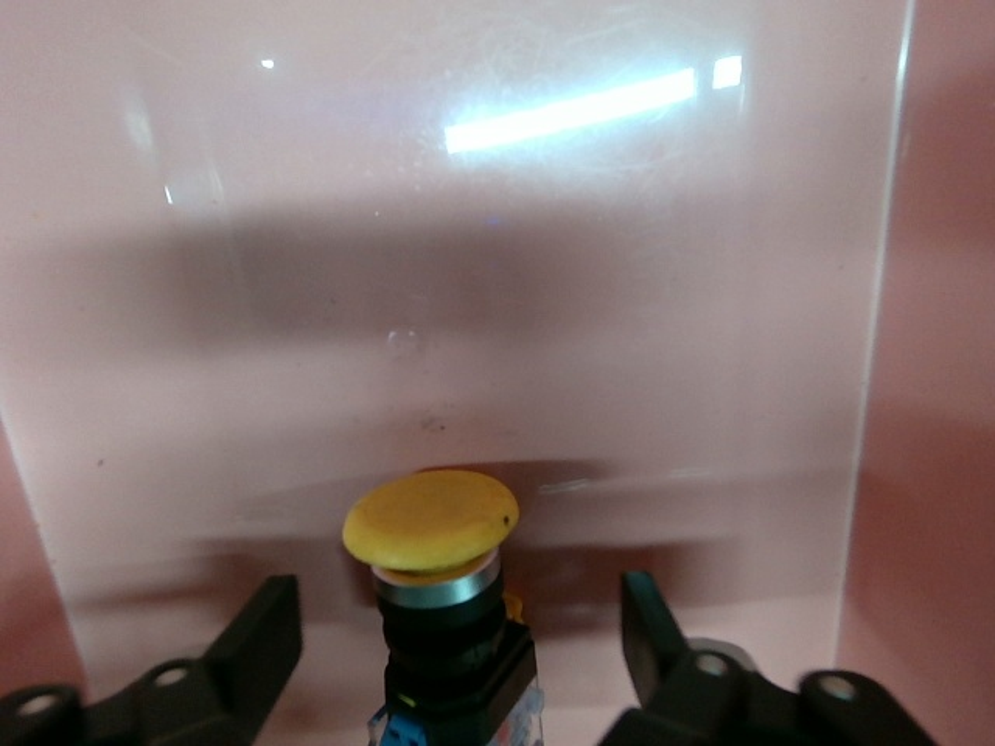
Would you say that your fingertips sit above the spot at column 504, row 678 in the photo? Yes.
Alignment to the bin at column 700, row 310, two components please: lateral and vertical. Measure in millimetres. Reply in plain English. Pointing the fingers straight at the bin at column 700, row 310 calls for a shift of 58 mm right and 77 mm up.
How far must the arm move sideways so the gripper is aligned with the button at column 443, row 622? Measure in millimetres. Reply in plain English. The horizontal offset in the image from the tool tip to the button at column 443, row 622 is 2 mm left.
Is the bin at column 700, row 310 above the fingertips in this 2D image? Yes.
